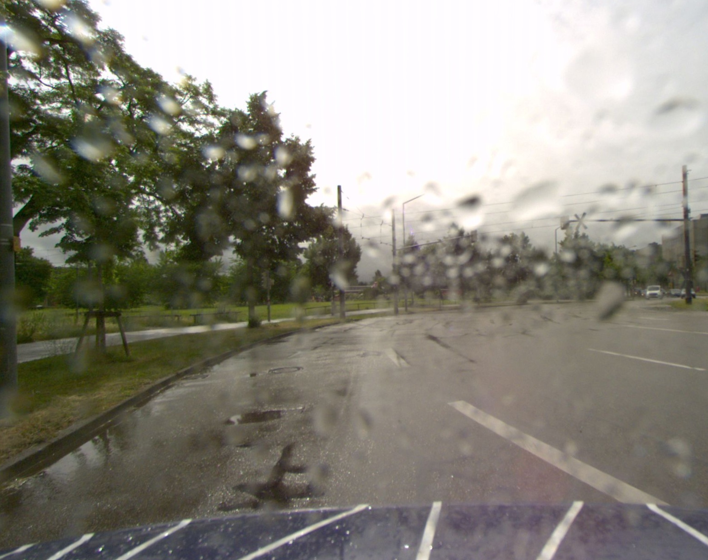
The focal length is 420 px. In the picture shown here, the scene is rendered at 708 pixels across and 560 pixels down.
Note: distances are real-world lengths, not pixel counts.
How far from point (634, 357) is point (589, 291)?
65938 mm

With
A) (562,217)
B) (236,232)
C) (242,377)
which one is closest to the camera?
(242,377)

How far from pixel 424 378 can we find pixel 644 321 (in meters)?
12.6

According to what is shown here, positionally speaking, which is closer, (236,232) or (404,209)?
(236,232)

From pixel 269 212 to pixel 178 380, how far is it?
394 inches

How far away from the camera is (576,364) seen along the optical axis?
25.8 ft

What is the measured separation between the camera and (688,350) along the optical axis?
8190 millimetres

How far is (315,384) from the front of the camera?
8.07 metres

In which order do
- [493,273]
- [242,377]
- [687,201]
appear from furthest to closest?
1. [493,273]
2. [687,201]
3. [242,377]

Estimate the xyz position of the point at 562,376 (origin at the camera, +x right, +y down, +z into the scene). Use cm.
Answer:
(383, 175, 699)

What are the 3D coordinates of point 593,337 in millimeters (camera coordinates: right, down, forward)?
(7279, 1724, 11432)

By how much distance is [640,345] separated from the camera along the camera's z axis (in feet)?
30.6

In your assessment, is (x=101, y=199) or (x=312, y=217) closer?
(x=101, y=199)

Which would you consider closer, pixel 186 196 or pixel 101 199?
pixel 101 199

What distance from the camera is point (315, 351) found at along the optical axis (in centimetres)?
1298

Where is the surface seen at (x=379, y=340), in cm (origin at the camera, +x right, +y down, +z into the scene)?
(105, 214, 1475)

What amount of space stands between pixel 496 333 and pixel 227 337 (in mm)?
10816

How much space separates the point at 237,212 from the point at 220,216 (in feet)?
4.23

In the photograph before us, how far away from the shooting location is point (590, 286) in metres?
66.1

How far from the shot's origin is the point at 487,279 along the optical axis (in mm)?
55135

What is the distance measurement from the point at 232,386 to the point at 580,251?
184ft

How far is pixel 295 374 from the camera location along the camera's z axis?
30.7 ft

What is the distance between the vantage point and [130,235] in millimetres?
10632
